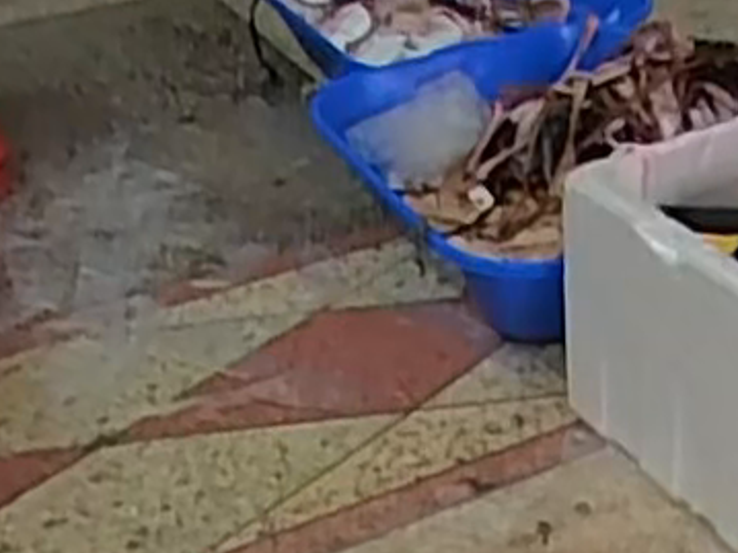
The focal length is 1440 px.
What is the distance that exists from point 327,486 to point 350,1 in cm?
105.6

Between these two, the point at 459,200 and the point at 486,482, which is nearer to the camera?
the point at 486,482

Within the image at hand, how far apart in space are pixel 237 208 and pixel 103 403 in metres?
0.457

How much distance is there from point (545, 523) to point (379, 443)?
22.2 centimetres

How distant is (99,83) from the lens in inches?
95.17

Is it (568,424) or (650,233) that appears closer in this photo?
(650,233)

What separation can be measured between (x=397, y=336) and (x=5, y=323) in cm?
49.8

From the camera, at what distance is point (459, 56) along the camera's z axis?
194.9 cm

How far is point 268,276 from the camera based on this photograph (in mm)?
1881

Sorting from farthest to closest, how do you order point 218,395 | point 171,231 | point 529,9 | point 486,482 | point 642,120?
point 529,9
point 171,231
point 642,120
point 218,395
point 486,482

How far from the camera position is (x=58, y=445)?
1611 mm

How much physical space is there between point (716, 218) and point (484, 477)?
352 millimetres

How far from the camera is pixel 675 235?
4.300 feet

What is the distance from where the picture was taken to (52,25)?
260.7cm

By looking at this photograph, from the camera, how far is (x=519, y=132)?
6.265ft

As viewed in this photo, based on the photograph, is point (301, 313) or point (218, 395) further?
point (301, 313)

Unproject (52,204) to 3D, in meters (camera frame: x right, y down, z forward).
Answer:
(-0.441, -0.101, 2.057)

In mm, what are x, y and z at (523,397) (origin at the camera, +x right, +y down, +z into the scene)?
(170, 133, 1577)

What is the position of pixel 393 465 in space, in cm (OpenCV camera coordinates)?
(2.7, 19.7, 150.2)

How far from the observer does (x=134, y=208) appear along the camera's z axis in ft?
6.709

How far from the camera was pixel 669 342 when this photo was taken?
1.269m

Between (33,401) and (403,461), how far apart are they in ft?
1.485

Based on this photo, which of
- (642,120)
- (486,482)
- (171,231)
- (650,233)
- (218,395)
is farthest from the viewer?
(171,231)
